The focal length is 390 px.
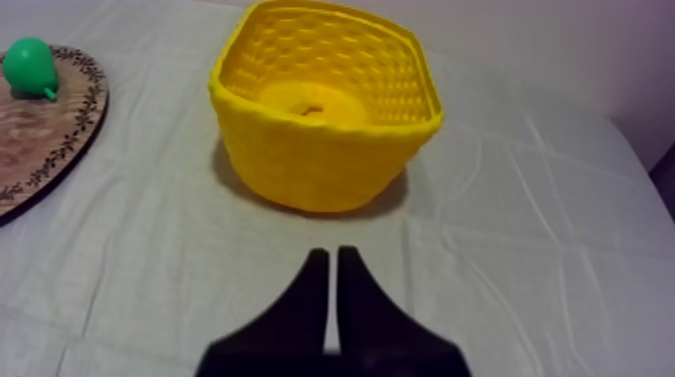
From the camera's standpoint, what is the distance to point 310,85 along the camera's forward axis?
0.443m

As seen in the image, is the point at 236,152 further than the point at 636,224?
No

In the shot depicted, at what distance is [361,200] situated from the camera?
32.7 centimetres

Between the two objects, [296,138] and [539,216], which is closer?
[296,138]

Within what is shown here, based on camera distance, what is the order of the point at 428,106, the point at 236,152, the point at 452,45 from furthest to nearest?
the point at 452,45 → the point at 428,106 → the point at 236,152

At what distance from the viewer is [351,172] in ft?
0.928

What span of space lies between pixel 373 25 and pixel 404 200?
0.195m

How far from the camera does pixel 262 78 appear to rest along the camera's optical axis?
1.317 feet

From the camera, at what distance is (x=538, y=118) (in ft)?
1.865

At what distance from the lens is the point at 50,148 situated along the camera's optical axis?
11.33 inches

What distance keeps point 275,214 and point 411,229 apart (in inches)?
4.76

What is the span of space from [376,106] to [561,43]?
1.441ft

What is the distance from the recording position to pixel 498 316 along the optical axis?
30.7 cm

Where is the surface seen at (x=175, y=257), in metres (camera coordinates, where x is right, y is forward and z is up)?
(-0.129, 0.268, -0.050)

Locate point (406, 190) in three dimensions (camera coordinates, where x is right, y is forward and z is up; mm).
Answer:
(56, 378, 0)

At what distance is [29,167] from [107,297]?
15.9 cm

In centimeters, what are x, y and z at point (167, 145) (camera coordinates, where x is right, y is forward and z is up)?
(-17.0, 33.7, 4.1)

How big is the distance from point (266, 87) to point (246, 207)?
0.157m

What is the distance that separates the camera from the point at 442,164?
0.421 metres

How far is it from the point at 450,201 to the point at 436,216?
3.1cm

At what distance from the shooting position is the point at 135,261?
256 millimetres

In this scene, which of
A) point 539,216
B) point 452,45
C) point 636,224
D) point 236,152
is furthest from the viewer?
point 452,45

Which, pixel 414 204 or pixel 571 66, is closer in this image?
pixel 414 204
